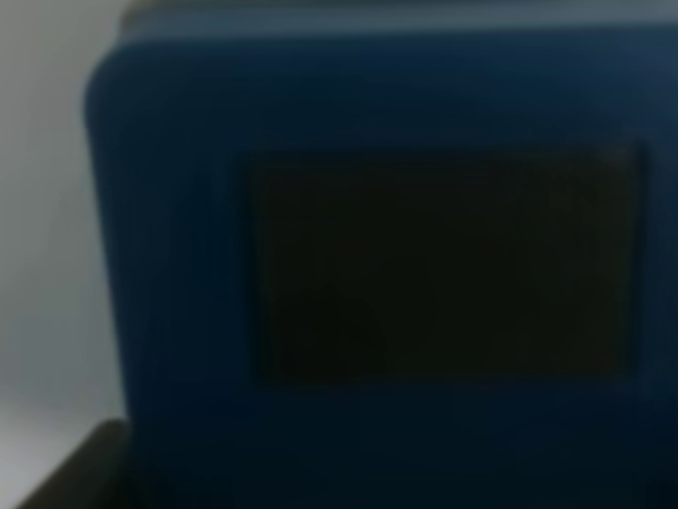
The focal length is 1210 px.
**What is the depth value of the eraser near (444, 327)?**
Around 3.8in.

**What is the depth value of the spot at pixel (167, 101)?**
Around 3.6in.

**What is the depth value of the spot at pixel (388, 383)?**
Around 3.9in.

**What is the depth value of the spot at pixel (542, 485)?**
Around 4.0in.

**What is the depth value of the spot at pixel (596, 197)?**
Around 3.6in.

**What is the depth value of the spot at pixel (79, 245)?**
Around 6.6in.

